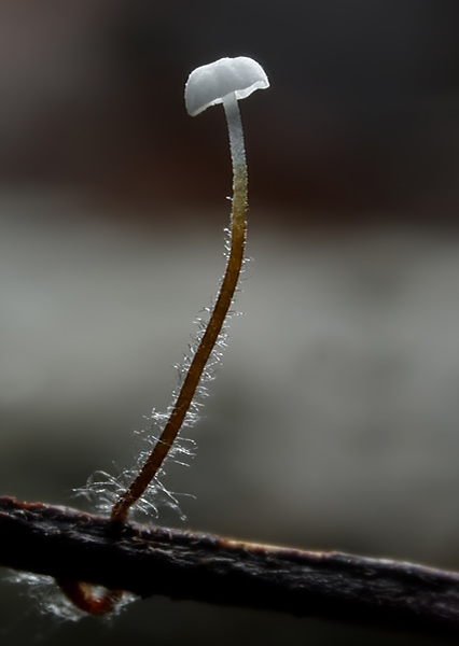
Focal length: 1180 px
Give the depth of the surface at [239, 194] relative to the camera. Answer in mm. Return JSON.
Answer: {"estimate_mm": 49}
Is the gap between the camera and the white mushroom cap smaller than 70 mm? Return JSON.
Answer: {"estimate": true}
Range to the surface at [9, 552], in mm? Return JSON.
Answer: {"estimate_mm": 48}
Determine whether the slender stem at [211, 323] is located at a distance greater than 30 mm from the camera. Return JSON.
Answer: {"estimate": true}
